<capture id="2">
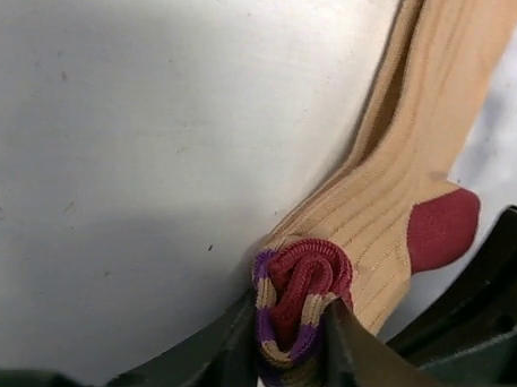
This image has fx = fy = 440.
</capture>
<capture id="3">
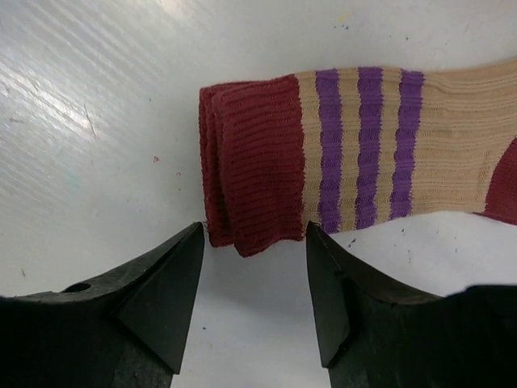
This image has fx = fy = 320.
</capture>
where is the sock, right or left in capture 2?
right
